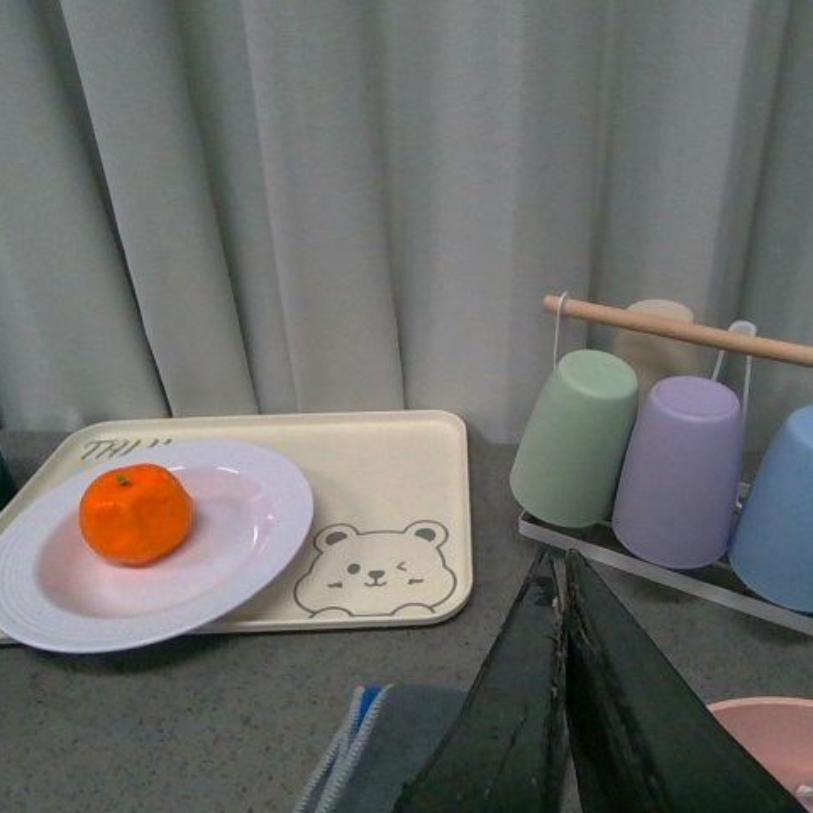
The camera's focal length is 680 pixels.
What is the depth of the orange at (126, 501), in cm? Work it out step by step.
Physical size ≈ 7.2 cm
Edge pixels: (106, 473), (164, 554)
Apparent size = sqrt((164 - 106)^2 + (554 - 473)^2) = 100 px
Depth = focal length * physical size / apparent size = 680 * 7.2 / 100 = 49.0 cm
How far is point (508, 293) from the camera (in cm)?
58.0
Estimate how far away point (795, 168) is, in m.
0.561
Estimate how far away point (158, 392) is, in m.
0.650
